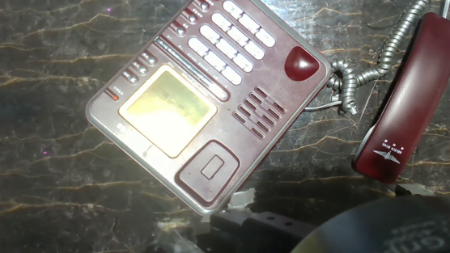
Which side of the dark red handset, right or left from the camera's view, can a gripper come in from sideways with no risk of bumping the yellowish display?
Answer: Right
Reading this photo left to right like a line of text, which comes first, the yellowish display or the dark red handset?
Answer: The yellowish display
